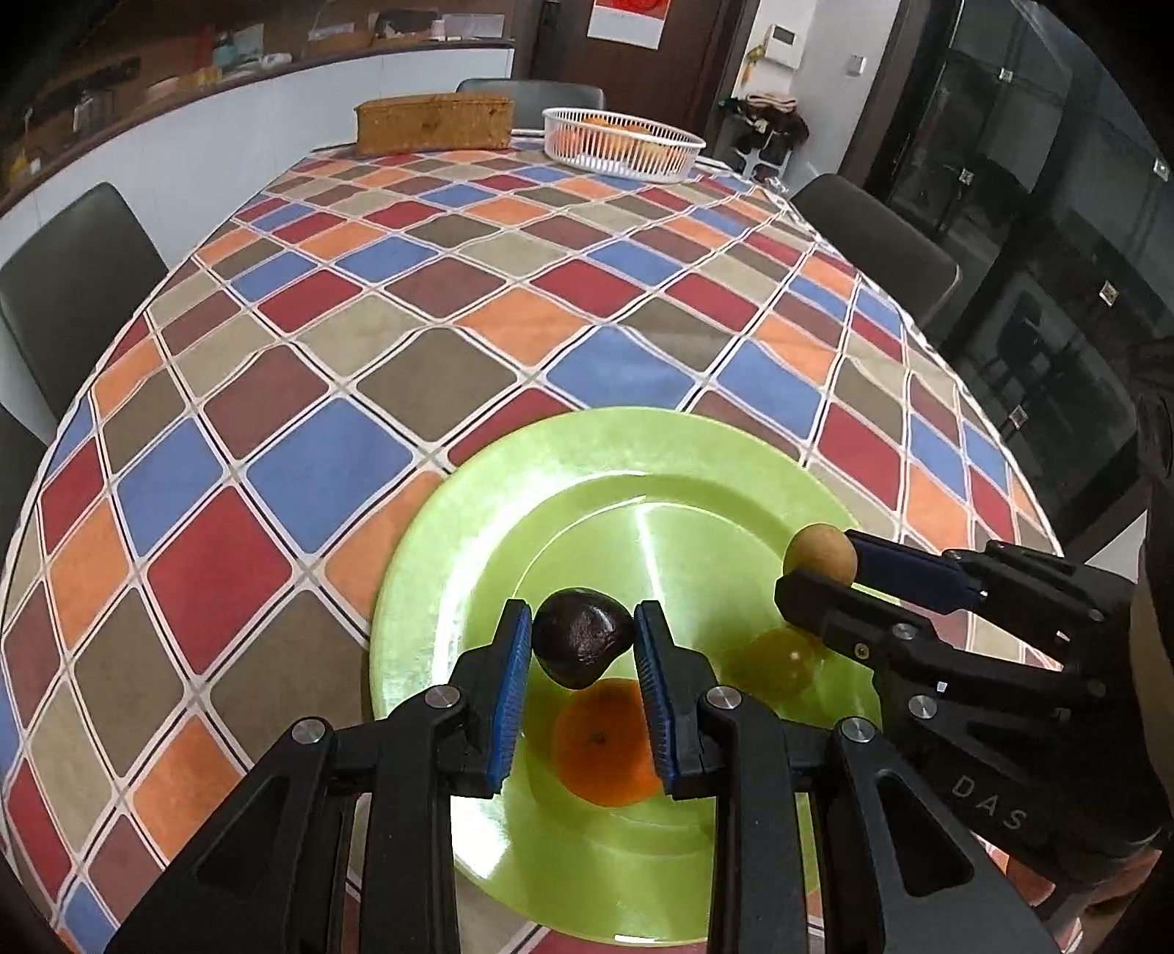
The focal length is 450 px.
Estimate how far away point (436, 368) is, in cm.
23.4
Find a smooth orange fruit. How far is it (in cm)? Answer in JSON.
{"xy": [601, 753], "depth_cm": 11.0}
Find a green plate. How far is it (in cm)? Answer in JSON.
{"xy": [682, 511], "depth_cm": 19.7}
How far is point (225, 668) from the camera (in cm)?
12.8
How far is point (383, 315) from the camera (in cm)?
25.7
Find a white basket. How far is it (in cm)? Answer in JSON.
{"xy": [650, 150], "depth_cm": 52.0}
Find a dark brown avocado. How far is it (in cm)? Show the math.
Pixel: (580, 630)
Edges: (542, 667), (612, 599)
Apparent size = sqrt((612 - 542)^2 + (667 - 599)^2) = 98 px
Physical size: about 2.6 cm
Depth = focal length * physical size / apparent size = 450 * 2.6 / 98 = 11.9 cm
